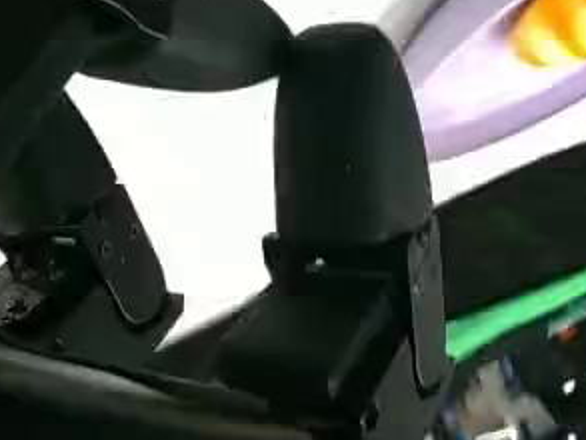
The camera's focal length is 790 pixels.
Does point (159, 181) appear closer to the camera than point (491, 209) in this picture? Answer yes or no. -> Yes.
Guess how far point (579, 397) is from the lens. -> About 426.6 centimeters.
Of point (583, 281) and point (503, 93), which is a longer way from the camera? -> Point (583, 281).
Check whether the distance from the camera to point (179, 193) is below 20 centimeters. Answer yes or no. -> No.
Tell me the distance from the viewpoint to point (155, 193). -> About 34.2 centimeters.
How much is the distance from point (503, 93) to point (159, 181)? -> About 18.2 centimeters.
